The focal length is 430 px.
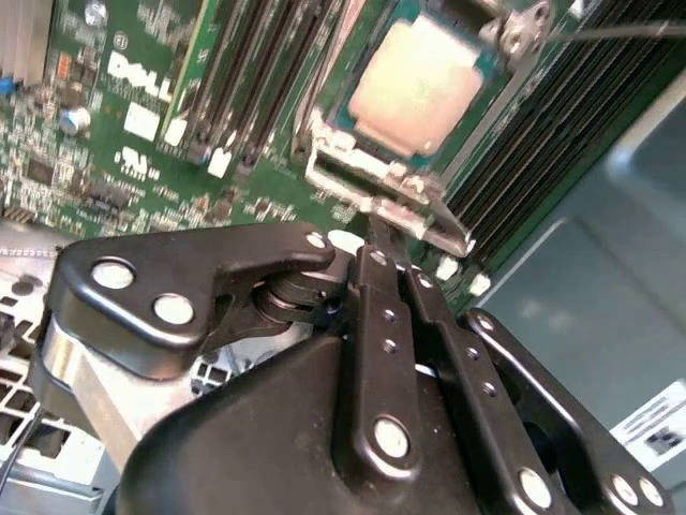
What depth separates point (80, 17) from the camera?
160 mm

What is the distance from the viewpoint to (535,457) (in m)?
0.073

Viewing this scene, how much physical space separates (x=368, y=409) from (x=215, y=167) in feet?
0.445

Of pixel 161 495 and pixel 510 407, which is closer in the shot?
pixel 161 495

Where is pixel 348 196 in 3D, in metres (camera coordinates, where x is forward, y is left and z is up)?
(0.200, -0.003, 0.027)

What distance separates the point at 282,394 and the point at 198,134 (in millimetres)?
133

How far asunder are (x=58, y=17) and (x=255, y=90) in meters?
0.078

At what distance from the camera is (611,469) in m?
0.085

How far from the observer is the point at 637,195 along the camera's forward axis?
16.8cm

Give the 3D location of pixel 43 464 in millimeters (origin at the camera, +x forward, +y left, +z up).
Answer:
(189, 134, -94)

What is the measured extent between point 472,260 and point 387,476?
0.163 m

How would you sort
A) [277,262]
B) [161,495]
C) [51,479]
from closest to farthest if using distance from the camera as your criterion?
[161,495]
[277,262]
[51,479]

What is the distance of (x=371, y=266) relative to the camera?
115 mm

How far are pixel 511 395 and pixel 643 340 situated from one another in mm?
67

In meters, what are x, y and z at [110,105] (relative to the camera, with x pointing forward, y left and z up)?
(0.178, 0.098, 0.063)

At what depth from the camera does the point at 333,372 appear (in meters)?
0.079

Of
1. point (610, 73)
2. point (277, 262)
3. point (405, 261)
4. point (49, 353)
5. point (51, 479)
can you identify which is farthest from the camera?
point (51, 479)

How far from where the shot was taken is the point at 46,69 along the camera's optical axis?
17.0 cm

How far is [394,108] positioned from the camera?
0.171 meters

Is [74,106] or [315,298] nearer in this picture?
[315,298]

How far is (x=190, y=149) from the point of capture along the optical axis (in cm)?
16.9

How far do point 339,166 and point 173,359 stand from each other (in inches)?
5.50

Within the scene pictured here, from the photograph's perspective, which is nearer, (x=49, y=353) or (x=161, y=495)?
(x=161, y=495)
